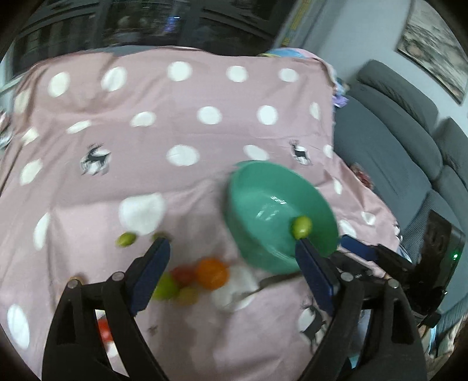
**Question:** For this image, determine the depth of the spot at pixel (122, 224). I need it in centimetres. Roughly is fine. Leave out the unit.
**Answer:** 23

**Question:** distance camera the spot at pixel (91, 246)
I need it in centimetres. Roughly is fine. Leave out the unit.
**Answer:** 19

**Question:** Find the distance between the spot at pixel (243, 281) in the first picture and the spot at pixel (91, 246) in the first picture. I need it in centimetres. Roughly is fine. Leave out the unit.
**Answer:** 23

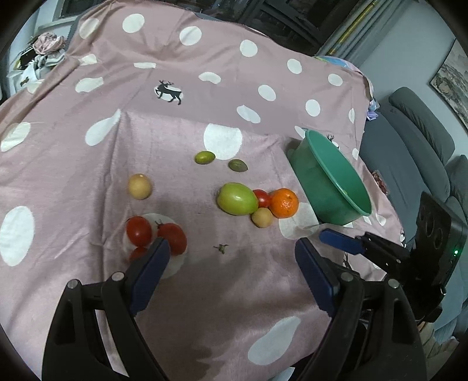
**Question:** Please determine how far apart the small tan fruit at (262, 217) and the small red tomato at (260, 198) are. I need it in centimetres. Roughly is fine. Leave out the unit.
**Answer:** 3

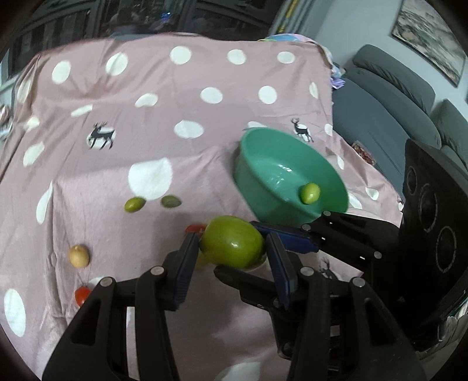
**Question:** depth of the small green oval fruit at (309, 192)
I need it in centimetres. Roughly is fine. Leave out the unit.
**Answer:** 32

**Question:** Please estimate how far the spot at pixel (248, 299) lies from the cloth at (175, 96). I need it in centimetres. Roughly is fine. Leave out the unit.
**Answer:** 52

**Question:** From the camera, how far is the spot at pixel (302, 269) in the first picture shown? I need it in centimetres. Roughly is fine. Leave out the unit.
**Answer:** 10

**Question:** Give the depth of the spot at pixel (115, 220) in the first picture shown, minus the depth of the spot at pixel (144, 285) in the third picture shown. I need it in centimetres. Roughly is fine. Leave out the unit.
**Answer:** 16

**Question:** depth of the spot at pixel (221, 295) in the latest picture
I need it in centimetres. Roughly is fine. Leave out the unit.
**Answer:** 19

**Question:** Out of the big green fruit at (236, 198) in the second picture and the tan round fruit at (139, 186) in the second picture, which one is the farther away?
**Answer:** big green fruit

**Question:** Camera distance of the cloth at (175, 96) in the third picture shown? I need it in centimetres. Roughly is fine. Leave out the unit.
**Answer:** 45

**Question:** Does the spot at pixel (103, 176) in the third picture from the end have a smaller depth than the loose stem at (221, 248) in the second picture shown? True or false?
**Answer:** False.

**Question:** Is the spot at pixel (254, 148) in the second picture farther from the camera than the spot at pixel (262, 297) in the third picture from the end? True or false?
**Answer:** True.

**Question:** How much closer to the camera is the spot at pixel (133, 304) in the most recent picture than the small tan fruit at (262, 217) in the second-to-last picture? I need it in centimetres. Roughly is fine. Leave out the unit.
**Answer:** 16

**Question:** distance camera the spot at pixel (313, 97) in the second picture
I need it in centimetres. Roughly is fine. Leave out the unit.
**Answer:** 59

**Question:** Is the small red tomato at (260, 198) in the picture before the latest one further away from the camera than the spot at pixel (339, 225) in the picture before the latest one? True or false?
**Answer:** False.

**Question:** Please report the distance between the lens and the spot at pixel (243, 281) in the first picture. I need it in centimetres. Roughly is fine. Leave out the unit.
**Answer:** 22

